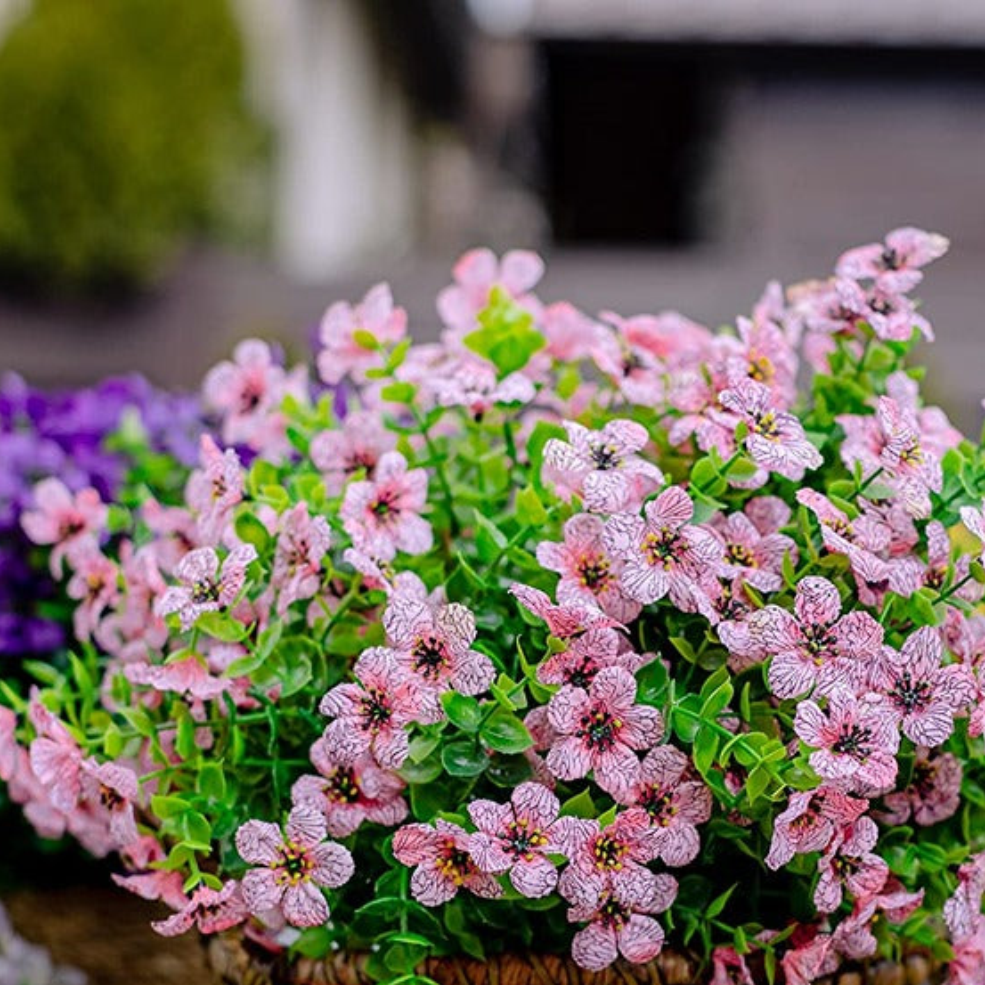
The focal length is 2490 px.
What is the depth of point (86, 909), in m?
1.06
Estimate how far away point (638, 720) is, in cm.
77.0
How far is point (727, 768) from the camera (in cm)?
78.3
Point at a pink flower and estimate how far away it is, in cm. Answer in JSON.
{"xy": [814, 642], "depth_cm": 77.5}
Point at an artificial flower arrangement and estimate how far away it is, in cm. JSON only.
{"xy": [617, 656], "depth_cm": 77.4}
